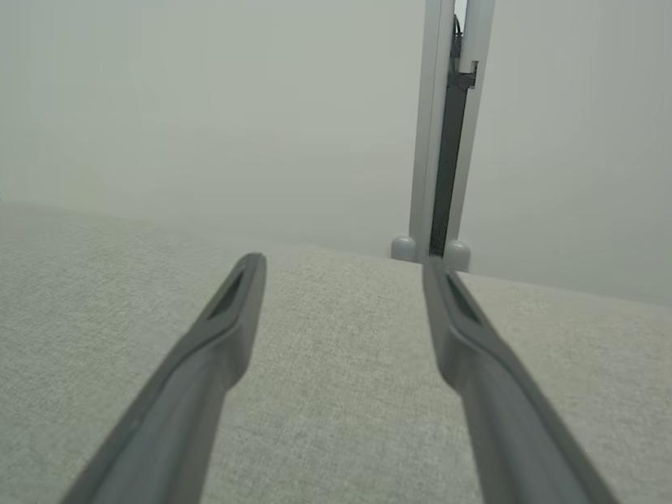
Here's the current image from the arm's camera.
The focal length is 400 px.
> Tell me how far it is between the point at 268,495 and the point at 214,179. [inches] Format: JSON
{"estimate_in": 25.0}
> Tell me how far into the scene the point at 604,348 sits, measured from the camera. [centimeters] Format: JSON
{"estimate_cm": 23.7}
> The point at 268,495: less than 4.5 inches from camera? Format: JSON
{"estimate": false}
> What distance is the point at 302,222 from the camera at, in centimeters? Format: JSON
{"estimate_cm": 69.7}
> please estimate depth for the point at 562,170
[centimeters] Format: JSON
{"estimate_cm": 52.5}
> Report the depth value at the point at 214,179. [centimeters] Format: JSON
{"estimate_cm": 72.0}
